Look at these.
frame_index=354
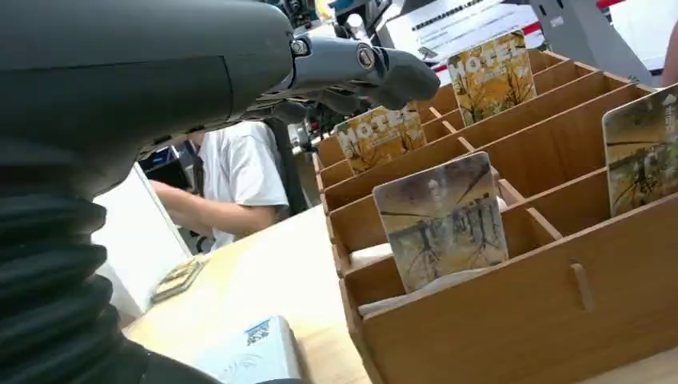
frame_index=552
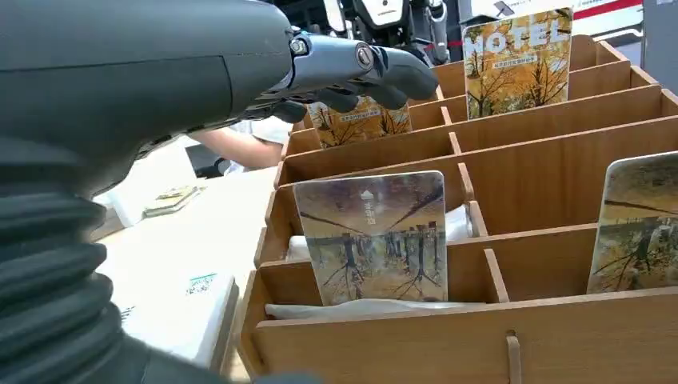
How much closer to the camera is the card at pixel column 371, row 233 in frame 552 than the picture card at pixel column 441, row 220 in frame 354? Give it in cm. 2.9 centimeters
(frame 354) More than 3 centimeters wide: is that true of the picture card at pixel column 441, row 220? yes
